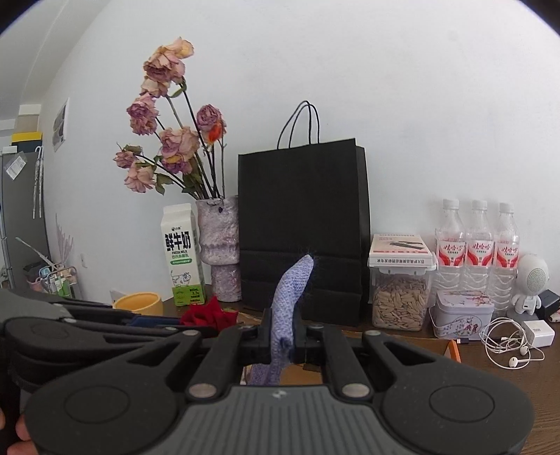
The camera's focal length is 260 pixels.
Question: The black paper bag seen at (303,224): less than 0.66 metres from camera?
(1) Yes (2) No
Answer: (1)

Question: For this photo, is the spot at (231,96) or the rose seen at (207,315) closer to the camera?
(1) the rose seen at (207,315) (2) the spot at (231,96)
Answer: (1)

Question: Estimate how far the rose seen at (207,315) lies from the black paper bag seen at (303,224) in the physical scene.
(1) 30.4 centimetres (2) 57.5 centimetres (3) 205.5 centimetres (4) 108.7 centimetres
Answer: (1)

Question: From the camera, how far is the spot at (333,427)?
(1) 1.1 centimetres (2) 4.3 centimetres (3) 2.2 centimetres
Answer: (2)

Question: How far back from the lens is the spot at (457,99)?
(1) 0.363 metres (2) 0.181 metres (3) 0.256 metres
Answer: (1)

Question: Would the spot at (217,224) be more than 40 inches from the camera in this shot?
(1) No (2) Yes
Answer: (1)

